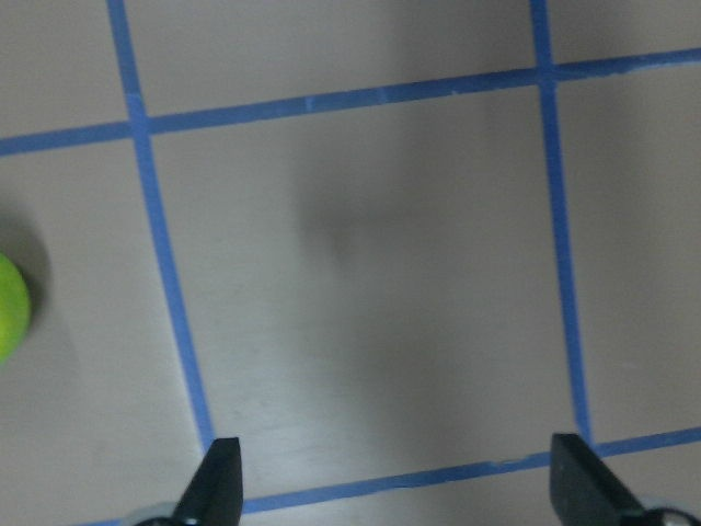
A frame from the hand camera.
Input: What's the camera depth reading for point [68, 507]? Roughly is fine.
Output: That's 0.32 m.
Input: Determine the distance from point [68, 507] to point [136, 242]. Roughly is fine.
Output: 0.18 m or so.
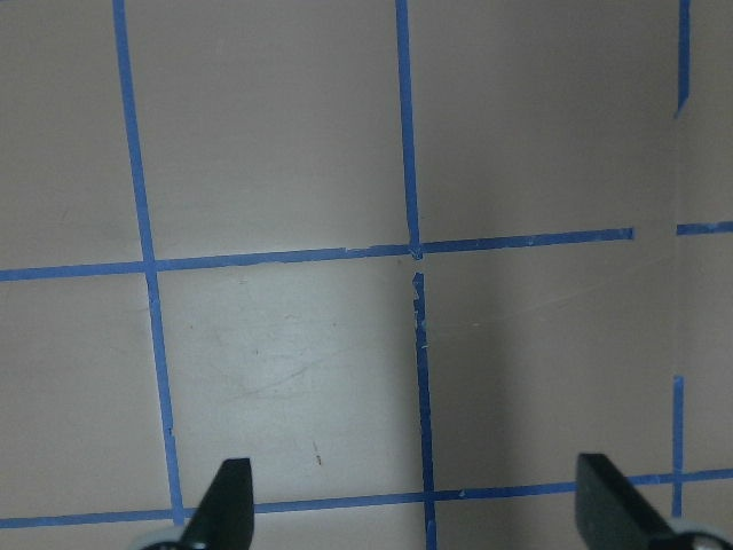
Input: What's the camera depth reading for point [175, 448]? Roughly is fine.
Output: That's 0.50 m.
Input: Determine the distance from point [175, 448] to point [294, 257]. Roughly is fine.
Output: 0.21 m or so.
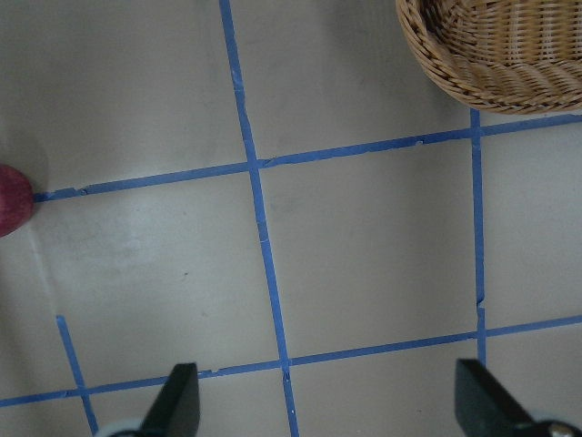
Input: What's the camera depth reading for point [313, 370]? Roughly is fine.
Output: That's 0.51 m.
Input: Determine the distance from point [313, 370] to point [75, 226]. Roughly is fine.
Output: 0.32 m or so.
